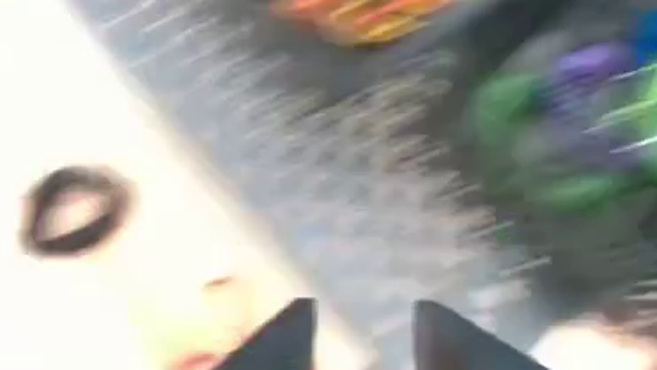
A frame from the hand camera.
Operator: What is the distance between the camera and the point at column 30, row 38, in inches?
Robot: The camera is 12.4 inches from the point at column 30, row 38.
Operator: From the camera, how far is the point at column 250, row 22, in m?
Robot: Approximately 0.189 meters.
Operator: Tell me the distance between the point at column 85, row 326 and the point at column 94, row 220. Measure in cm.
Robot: About 5.3 centimeters apart.
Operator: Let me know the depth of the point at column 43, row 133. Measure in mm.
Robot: Maybe 300 millimeters.
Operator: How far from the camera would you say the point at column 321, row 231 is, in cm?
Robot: The point at column 321, row 231 sits about 17.4 centimeters away.
